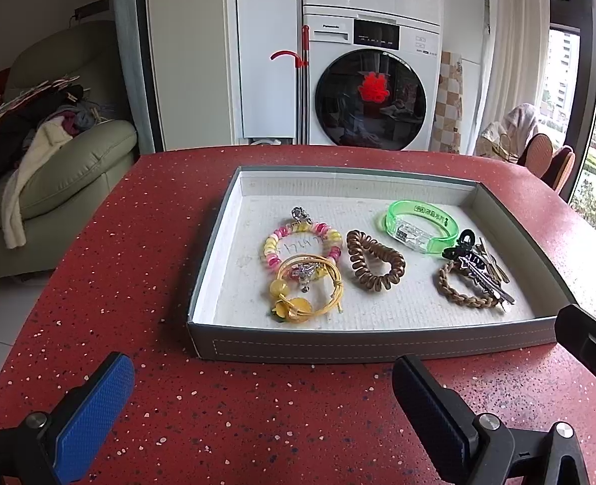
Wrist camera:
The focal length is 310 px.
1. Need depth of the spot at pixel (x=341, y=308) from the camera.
approx. 20.7 cm
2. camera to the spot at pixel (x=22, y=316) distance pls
approx. 78.4 cm
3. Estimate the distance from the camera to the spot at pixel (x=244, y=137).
approx. 133.1 cm
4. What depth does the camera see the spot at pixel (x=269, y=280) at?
approx. 22.7 cm
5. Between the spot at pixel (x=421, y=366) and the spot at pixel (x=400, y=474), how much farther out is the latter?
approx. 2.8 cm
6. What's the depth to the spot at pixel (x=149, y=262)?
approx. 24.7 cm
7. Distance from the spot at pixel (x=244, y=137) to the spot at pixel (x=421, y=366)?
approx. 137.0 cm
